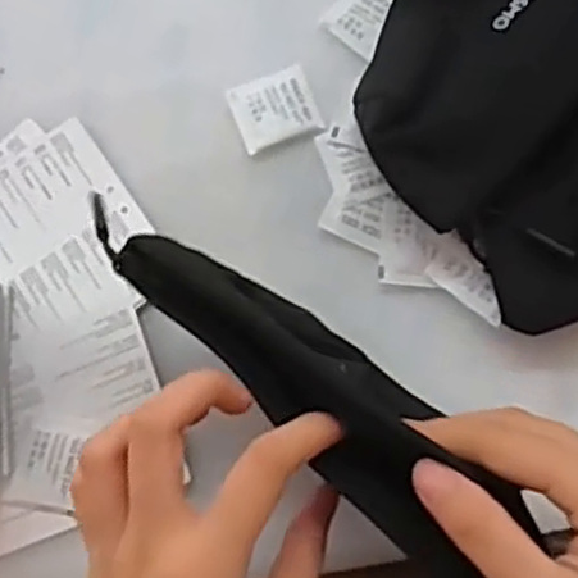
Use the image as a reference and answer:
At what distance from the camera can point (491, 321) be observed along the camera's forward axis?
40.8 centimetres

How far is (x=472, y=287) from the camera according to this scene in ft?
1.352

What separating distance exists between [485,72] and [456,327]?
119 mm

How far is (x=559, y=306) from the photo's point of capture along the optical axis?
39.1 cm

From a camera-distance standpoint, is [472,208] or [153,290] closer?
[153,290]

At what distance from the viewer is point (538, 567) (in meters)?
0.279

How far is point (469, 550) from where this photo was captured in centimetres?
28.6

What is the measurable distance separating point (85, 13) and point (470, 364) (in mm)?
270

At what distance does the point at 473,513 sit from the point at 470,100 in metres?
0.192

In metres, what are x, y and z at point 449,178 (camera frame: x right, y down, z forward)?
(0.073, -0.050, 0.397)

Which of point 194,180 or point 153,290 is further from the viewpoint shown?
point 194,180

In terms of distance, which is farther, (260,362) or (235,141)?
(235,141)

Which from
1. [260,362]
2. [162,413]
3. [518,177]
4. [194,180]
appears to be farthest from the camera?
[194,180]

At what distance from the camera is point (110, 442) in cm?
29.5

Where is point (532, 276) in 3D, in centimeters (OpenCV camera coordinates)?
(10.9, -0.6, 39.3)

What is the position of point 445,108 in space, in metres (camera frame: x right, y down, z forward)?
(0.072, -0.083, 0.396)

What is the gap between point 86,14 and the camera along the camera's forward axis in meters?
0.462

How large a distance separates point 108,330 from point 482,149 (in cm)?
19.2

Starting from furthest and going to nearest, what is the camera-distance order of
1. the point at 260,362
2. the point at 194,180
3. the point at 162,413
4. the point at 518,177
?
1. the point at 194,180
2. the point at 518,177
3. the point at 260,362
4. the point at 162,413

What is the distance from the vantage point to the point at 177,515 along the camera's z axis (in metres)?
0.294

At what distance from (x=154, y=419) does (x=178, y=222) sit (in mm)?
156

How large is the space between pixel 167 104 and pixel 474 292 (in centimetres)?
18.2

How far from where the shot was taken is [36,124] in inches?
17.55
